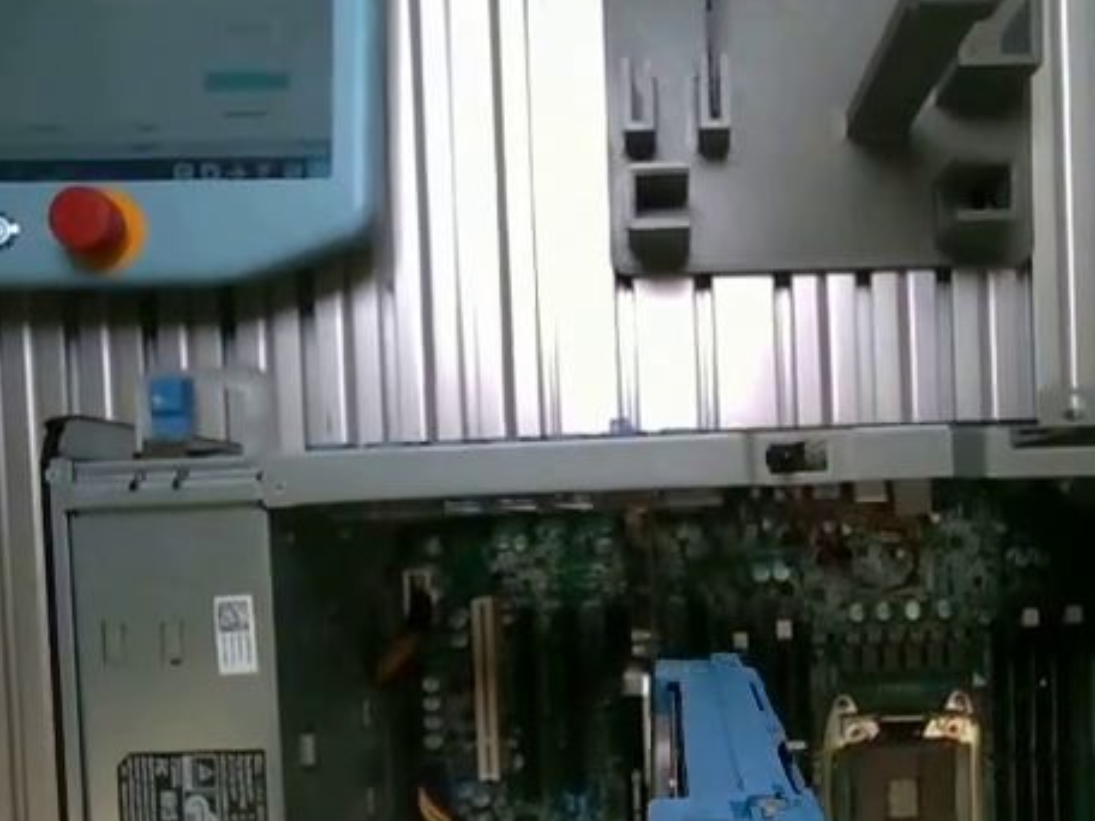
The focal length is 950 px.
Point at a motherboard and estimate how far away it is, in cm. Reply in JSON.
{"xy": [916, 627], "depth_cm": 45.2}
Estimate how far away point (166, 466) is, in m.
0.307
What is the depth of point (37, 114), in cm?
43.7
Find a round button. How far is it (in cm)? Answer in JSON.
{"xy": [87, 224], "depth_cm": 41.1}
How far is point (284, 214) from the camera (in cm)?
42.8
